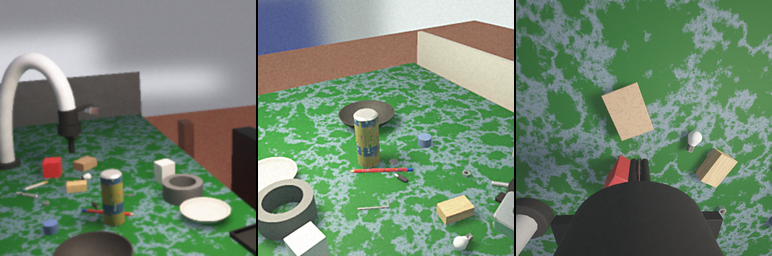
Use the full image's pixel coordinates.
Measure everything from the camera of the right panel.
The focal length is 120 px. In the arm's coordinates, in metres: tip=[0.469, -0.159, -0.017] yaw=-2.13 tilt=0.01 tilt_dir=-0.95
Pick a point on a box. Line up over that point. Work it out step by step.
Box: pixel (628, 111)
Going straight down, the gripper lands at: (639, 139)
Error right in the image: about -0.015 m
Error up in the image: about 0.054 m
Image right, in the arm's axes = (cos(yaw), sin(yaw)) = (cos(-2.13), sin(-2.13)) = (-0.531, -0.848)
Image up, in the arm's axes = (-sin(yaw), cos(yaw)) = (0.848, -0.531)
Move = error right * image right + error up * image up = -0.015 * (-0.531, -0.848) + 0.054 * (0.848, -0.531) = (0.054, -0.016) m
New position = tip + move = (0.469, -0.159) + (0.054, -0.016) = (0.523, -0.175) m
Distance to move = sqrt(0.054^2 + (-0.016)^2) = 0.056 m
Already lined up (within 0.02 m)? 0.056 >= 0.02, so no
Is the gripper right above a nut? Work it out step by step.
Nut: pixel (721, 209)
Going straight down, the gripper lands at: (639, 139)
Error right in the image: about 0.175 m
Error up in the image: about -0.157 m
Image right, in the arm's axes = (cos(yaw), sin(yaw)) = (cos(-2.13), sin(-2.13)) = (-0.531, -0.848)
Image up, in the arm's axes = (-sin(yaw), cos(yaw)) = (0.848, -0.531)
Move = error right * image right + error up * image up = 0.175 * (-0.531, -0.848) + (-0.157) * (0.848, -0.531) = (-0.226, -0.065) m
New position = tip + move = (0.469, -0.159) + (-0.226, -0.065) = (0.243, -0.224) m
Distance to move = sqrt((-0.226)^2 + (-0.065)^2) = 0.235 m
Lined up (within 0.02 m)? 0.235 >= 0.02, so no
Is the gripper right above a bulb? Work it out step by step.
Bulb: pixel (693, 140)
Going straight down, the gripper lands at: (639, 139)
Error right in the image: about 0.086 m
Error up in the image: about 0.008 m
Image right, in the arm's axes = (cos(yaw), sin(yaw)) = (cos(-2.13), sin(-2.13)) = (-0.531, -0.848)
Image up, in the arm's axes = (-sin(yaw), cos(yaw)) = (0.848, -0.531)
Move = error right * image right + error up * image up = 0.086 * (-0.531, -0.848) + 0.008 * (0.848, -0.531) = (-0.039, -0.077) m
New position = tip + move = (0.469, -0.159) + (-0.039, -0.077) = (0.430, -0.236) m
Distance to move = sqrt((-0.039)^2 + (-0.077)^2) = 0.086 m
Lined up (within 0.02 m)? 0.086 >= 0.02, so no
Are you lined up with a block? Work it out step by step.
Block: pixel (715, 167)
Going straight down, the gripper lands at: (639, 139)
Error right in the image: about 0.130 m
Error up in the image: about -0.042 m
Image right, in the arm's axes = (cos(yaw), sin(yaw)) = (cos(-2.13), sin(-2.13)) = (-0.531, -0.848)
Image up, in the arm's axes = (-sin(yaw), cos(yaw)) = (0.848, -0.531)
Move = error right * image right + error up * image up = 0.130 * (-0.531, -0.848) + (-0.042) * (0.848, -0.531) = (-0.105, -0.088) m
New position = tip + move = (0.469, -0.159) + (-0.105, -0.088) = (0.364, -0.247) m
Distance to move = sqrt((-0.105)^2 + (-0.088)^2) = 0.137 m
Lined up (within 0.02 m)? 0.137 >= 0.02, so no
